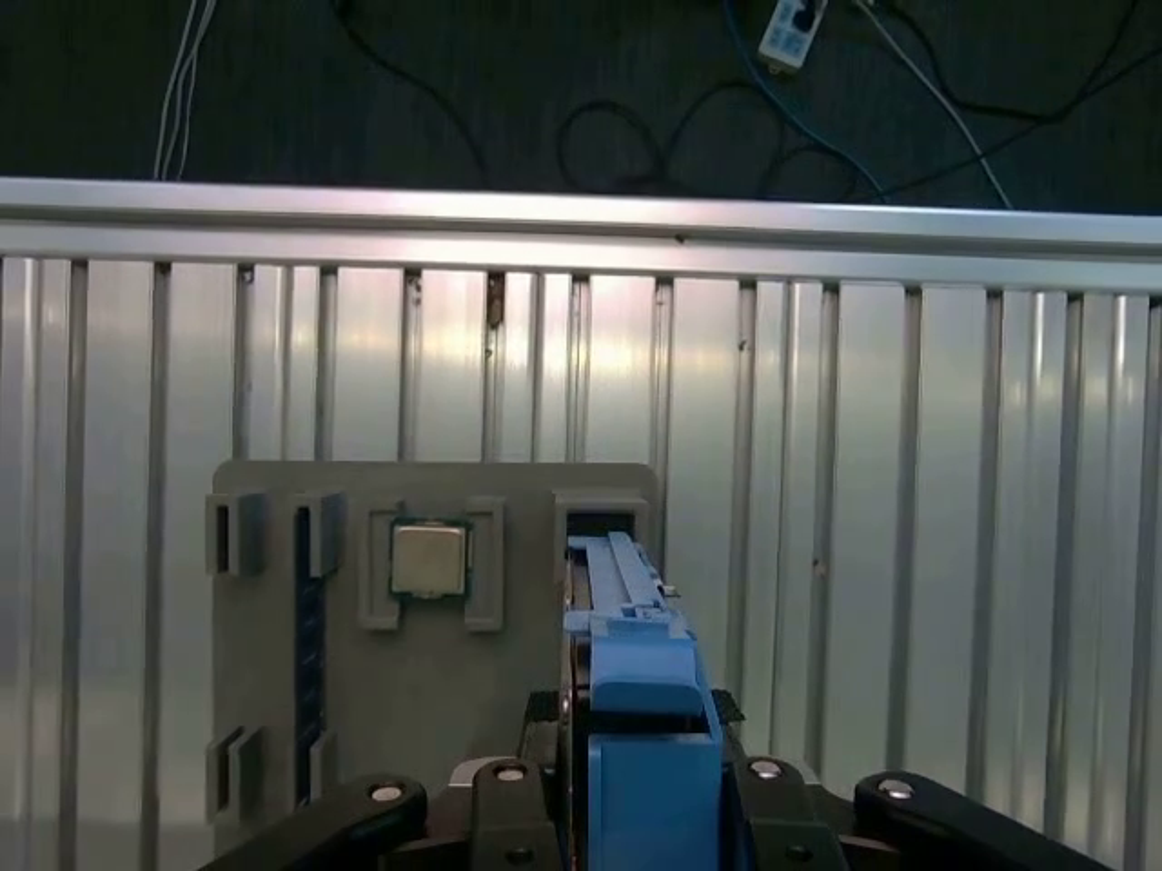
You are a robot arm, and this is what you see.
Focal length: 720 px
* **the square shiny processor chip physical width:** 3.4 centimetres
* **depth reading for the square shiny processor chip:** 32.1 centimetres
